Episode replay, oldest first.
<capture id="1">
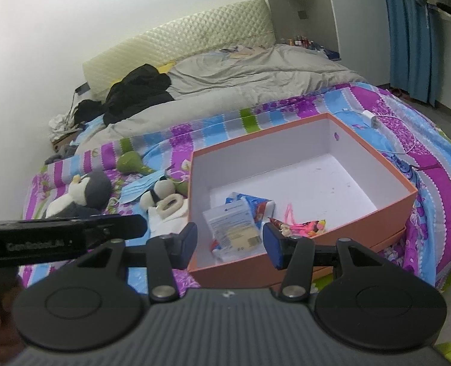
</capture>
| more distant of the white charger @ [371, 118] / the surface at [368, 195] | white charger @ [371, 118] |
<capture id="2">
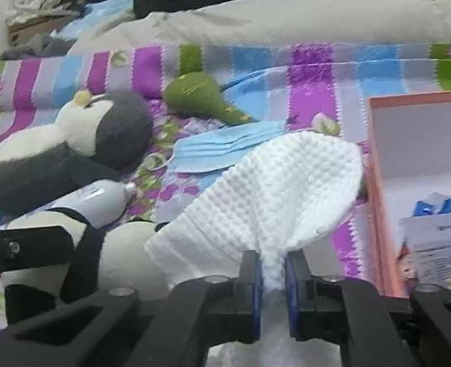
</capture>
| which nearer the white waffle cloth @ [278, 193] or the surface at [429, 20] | white waffle cloth @ [278, 193] |
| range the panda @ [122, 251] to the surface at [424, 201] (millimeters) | 352 |
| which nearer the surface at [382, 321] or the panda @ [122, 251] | surface at [382, 321] |
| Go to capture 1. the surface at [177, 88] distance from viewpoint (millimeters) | 1116 |
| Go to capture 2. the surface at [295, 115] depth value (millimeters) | 680 |
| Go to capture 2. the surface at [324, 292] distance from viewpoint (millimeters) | 110 |
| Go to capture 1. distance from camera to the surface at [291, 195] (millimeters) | 474 |
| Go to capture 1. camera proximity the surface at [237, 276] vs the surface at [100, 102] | surface at [237, 276] |
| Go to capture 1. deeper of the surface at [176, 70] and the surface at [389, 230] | surface at [176, 70] |
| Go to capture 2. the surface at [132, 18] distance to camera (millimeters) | 1246 |
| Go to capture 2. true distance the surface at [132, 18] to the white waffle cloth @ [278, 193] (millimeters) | 1235 |
